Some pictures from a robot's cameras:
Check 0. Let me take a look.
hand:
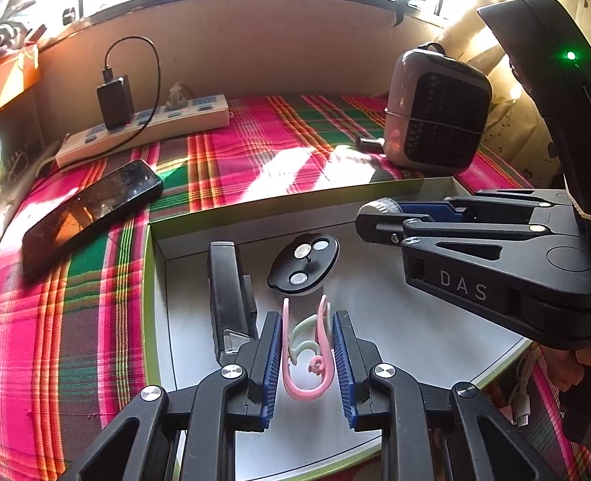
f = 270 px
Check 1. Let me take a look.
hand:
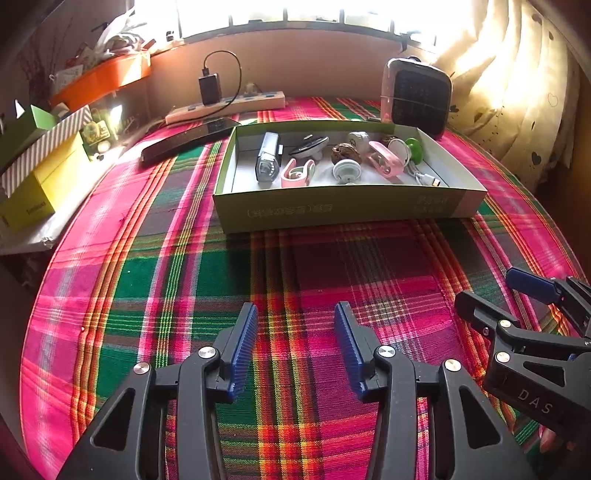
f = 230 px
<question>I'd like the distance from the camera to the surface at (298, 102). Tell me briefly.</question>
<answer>43.2 cm or so.</answer>
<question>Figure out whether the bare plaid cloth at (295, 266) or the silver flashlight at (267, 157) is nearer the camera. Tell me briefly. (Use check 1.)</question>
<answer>The bare plaid cloth is closest.</answer>
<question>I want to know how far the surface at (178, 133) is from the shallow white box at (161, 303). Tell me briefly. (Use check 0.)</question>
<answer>My estimate is 24.7 cm.</answer>
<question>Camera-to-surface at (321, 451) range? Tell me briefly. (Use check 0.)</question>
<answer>Roughly 9.8 cm.</answer>
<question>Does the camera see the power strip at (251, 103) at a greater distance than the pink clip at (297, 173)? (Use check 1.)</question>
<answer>yes</answer>
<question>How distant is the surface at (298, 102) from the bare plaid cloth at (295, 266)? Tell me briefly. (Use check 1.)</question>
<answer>Straight line: 44.5 cm.</answer>
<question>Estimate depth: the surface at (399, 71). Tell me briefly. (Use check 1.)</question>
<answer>About 23.0 cm.</answer>
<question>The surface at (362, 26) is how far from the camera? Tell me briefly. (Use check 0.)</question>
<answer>The surface at (362, 26) sits about 37.0 cm away.</answer>
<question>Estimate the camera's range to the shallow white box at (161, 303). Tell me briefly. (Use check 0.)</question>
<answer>13.8 cm or so.</answer>
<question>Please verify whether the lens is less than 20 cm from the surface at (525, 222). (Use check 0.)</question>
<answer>yes</answer>
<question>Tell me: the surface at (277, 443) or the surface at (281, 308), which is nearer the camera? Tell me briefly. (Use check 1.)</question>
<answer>The nearer one is the surface at (277, 443).</answer>
